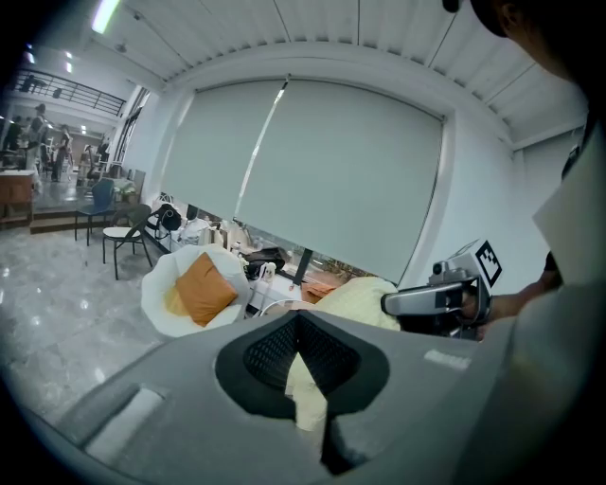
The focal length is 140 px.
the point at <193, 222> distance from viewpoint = 136.6 cm
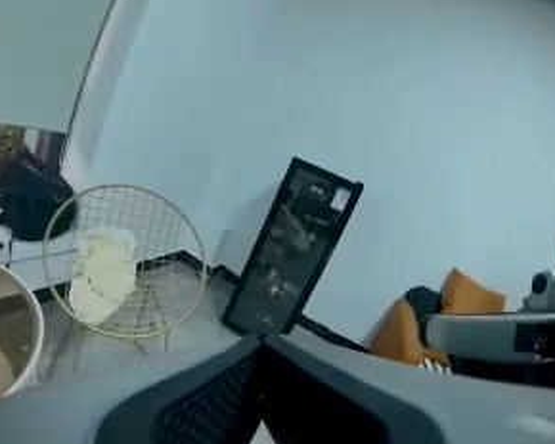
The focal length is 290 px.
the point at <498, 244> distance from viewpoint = 158.2 cm
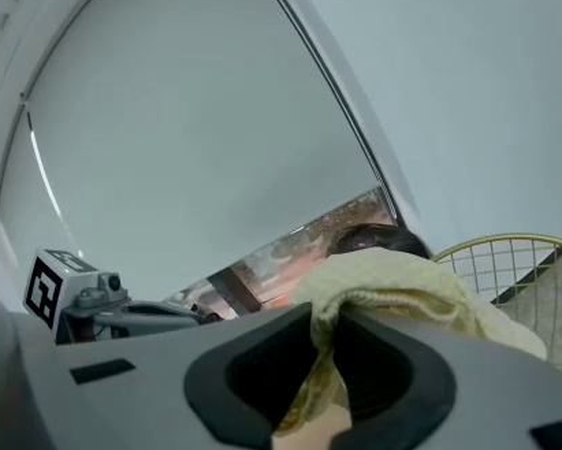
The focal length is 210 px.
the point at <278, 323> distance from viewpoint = 9.0 cm
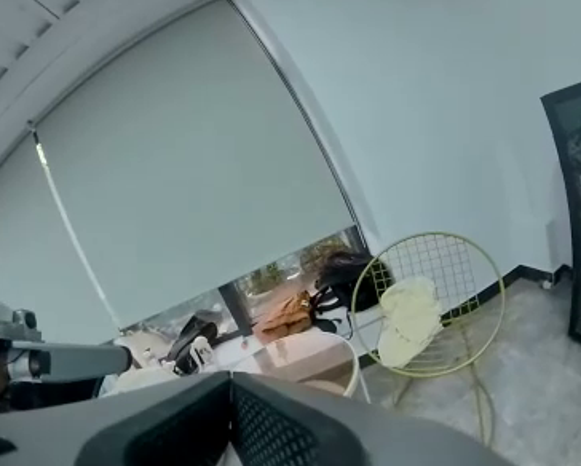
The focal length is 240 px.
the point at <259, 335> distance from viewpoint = 136.0 cm
